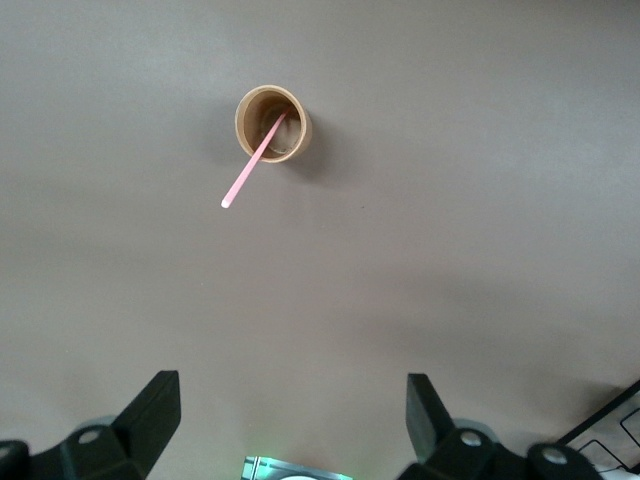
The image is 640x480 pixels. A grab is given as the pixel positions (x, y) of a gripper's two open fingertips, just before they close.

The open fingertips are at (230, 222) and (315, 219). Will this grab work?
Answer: No

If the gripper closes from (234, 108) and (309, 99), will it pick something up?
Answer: Yes

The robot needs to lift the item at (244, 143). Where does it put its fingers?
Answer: [[236, 145], [313, 142]]

